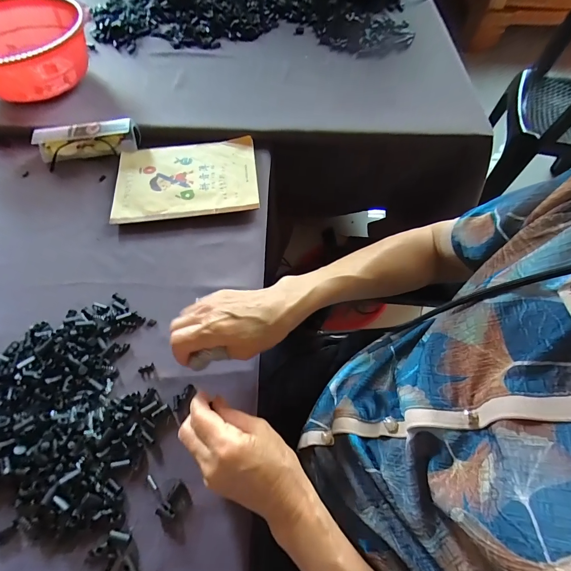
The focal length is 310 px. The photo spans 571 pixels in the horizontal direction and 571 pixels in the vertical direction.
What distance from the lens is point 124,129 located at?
0.475 m

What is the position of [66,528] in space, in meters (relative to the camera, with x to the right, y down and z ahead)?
(-0.191, 0.212, 0.268)

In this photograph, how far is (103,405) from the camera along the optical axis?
32.5cm

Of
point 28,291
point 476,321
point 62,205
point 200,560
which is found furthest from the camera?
point 62,205

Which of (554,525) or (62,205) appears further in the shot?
(62,205)

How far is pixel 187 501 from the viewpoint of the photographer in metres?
0.287

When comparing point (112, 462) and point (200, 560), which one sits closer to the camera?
point (200, 560)

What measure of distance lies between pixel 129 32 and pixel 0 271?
57.7 cm

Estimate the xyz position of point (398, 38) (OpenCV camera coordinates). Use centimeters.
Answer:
(24.5, -53.3, 66.1)

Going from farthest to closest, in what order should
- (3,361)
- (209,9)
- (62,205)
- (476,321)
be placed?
(209,9)
(62,205)
(3,361)
(476,321)

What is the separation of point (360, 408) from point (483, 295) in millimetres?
152

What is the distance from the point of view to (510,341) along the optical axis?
0.698ft

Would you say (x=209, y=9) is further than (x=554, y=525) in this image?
Yes

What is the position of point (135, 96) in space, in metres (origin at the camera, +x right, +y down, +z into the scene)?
(-0.279, -0.351, 0.569)

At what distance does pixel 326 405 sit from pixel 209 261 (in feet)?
0.765

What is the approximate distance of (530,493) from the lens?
0.166 meters

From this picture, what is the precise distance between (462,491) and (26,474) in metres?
0.368

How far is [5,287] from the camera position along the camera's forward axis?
392 mm

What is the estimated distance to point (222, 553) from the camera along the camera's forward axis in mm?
269

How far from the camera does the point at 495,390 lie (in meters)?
0.206

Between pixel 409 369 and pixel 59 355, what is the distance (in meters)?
0.363

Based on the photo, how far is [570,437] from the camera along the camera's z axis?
0.172 meters

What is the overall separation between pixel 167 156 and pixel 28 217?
222 mm
